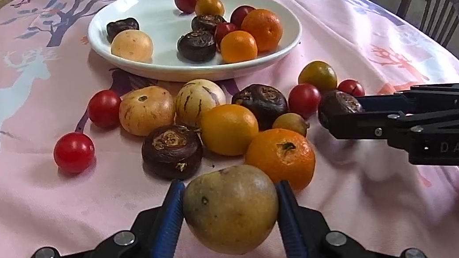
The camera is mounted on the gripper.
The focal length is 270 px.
(1) Which side of the white plate at column 145, row 16 do I nudge, left or right, so it ends up closer to the middle of the image?
Solution: Left.
(2) For the longest reach from an image edge to the white plate at column 145, row 16, should the arm enter from the right or left edge?
Solution: Right.
